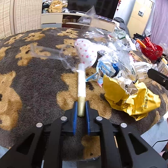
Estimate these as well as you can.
Where along the depth axis is the crumpled yellow bag @ (133, 99), counting from the camera? Use centimetres. Digits only.
10.2

How far does the camera sit from the star-printed white wrapper @ (86, 51)? Use centimetres. Digits only.
14.3

camera to the point at (119, 103) distance pls
Use centimetres. Digits only.
11.9

Guess how far the bear-patterned blanket @ (17, 77) is from the lens. Use centimetres. Digits only.
12.4

Camera-to-point at (85, 120) range? Use centimetres. Digits only.
11.1

